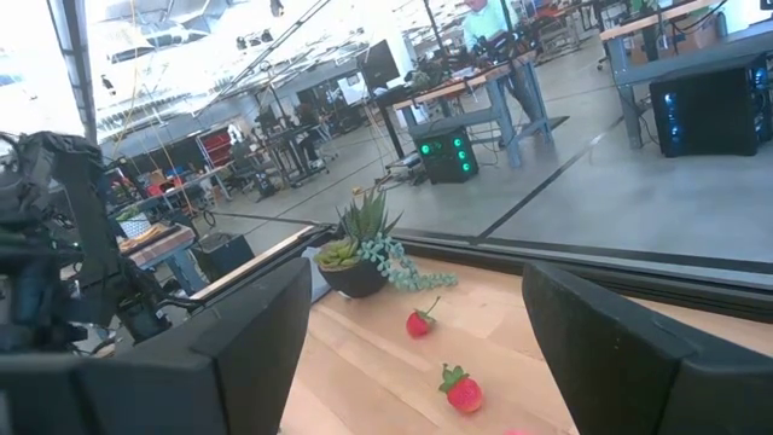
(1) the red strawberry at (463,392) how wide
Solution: about 0.024 m
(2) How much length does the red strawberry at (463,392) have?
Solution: about 0.037 m
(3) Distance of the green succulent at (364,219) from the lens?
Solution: about 0.546 m
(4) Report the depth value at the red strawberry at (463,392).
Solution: about 0.312 m
